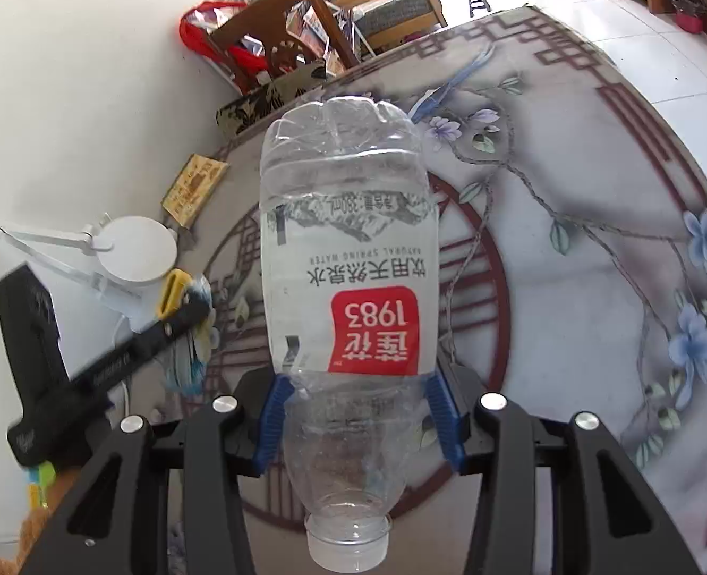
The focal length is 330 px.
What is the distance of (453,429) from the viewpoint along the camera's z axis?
0.077m

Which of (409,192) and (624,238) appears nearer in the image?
(409,192)

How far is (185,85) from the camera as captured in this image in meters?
0.777

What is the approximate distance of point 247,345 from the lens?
1.192 feet

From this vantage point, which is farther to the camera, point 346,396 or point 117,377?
point 117,377

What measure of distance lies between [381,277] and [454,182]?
251 millimetres

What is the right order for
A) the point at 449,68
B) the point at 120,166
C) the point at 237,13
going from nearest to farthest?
1. the point at 449,68
2. the point at 120,166
3. the point at 237,13

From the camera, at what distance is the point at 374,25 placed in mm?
1508

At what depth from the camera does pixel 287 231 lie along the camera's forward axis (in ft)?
0.299

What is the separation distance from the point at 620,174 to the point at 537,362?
0.608ft

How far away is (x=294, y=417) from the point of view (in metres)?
0.102

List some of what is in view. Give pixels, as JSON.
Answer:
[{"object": "empty clear plastic water bottle", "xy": [349, 265]}]

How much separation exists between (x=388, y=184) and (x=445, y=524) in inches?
9.47

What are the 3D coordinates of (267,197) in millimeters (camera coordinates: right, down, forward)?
(-26, -27, 94)

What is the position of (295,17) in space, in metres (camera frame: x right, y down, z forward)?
(-0.177, -0.780, 0.701)

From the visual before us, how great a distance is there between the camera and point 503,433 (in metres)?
0.066

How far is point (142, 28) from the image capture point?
1.982 ft

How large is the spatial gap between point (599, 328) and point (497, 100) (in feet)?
0.899
